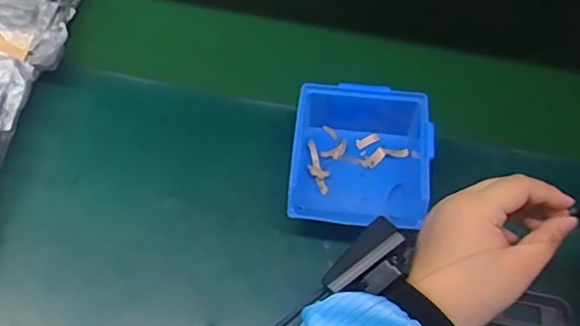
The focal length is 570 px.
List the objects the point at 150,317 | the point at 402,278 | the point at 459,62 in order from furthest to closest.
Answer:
the point at 459,62 → the point at 150,317 → the point at 402,278

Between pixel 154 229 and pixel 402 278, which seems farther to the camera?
pixel 154 229

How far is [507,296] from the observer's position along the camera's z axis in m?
0.38

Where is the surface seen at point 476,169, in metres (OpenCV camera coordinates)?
(0.187, 0.006, 0.569)

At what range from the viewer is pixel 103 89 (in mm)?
642

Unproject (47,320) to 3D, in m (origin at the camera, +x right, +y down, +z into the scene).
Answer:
(-0.212, 0.138, 0.496)

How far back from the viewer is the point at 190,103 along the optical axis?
2.084 feet

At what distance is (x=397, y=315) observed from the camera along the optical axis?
0.37 meters

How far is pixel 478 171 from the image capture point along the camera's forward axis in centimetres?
57.0

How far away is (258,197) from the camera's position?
0.56m

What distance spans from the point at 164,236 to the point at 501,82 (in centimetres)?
41.2

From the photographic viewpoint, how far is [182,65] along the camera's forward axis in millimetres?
685

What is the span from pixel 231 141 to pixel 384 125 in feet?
0.53

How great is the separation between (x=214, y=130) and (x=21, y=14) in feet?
0.81

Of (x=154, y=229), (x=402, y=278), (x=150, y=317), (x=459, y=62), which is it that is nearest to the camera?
(x=402, y=278)

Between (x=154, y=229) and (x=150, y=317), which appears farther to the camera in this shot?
(x=154, y=229)

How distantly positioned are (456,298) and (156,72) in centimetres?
45.8

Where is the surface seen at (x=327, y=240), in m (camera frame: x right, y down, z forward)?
(0.035, 0.072, 0.526)

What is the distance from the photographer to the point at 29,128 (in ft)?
2.00

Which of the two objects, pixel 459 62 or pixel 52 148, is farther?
pixel 459 62

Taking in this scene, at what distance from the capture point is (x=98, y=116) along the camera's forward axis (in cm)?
62.5

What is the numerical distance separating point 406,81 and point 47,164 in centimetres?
41.6

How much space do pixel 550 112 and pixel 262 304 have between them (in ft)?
1.28
